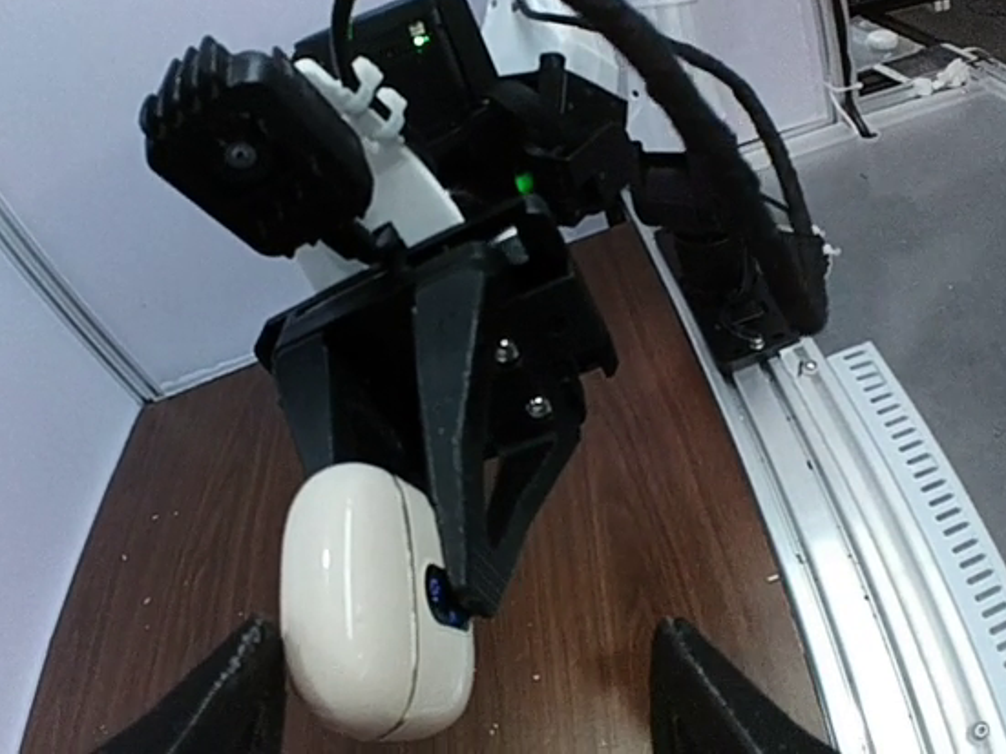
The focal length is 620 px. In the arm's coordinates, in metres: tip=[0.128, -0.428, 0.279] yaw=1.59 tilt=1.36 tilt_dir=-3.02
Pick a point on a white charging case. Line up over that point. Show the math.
White charging case: at (378, 661)
Spot straight below the gripper: below the image
Error right in the image ≈ -0.012 m
Error up in the image ≈ -0.004 m
Image right, in the arm's axes = (cos(yaw), sin(yaw)) = (cos(1.59), sin(1.59)) = (-0.019, 1.000)
Image up, in the arm's axes = (-sin(yaw), cos(yaw)) = (-1.000, -0.019)
Move = error right * image right + error up * image up = -0.012 * (-0.019, 1.000) + (-0.004) * (-1.000, -0.019) = (0.004, -0.012) m
Target = tip + move = (0.128, -0.428) + (0.004, -0.012) = (0.132, -0.440) m
Length of the move = sqrt(0.004^2 + (-0.012)^2) = 0.013 m
Lined up to begin with (within 0.02 m)? 0.013 < 0.02, so yes
